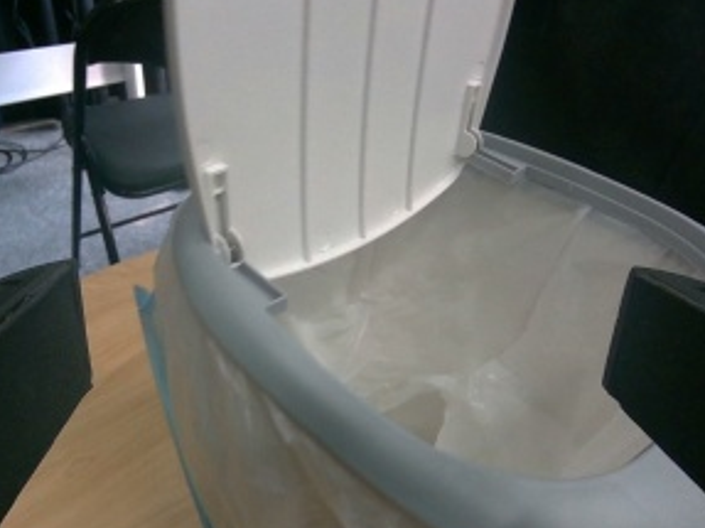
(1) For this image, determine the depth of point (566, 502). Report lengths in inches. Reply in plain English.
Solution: About 4.6 inches.
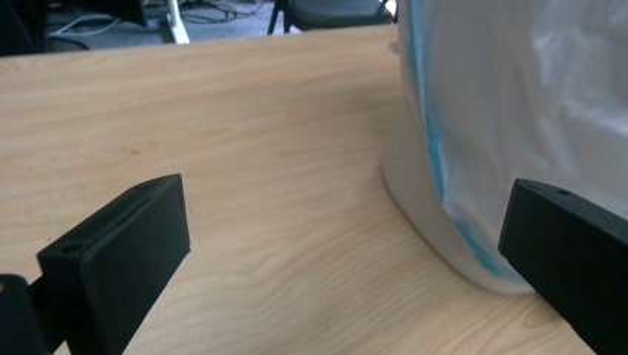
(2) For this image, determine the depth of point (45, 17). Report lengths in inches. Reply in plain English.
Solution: About 59.1 inches.
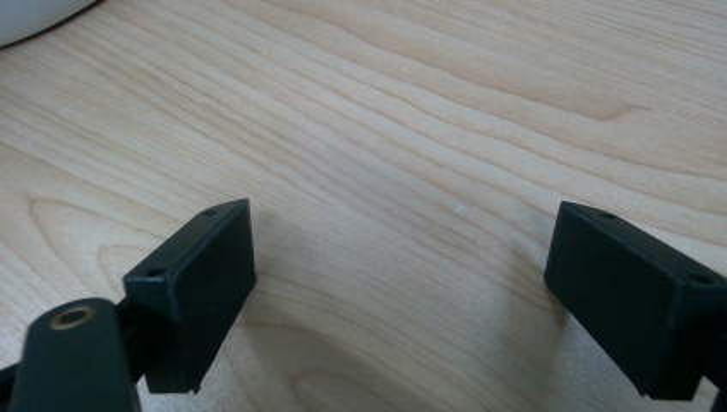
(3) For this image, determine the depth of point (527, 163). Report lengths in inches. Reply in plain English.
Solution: About 4.8 inches.
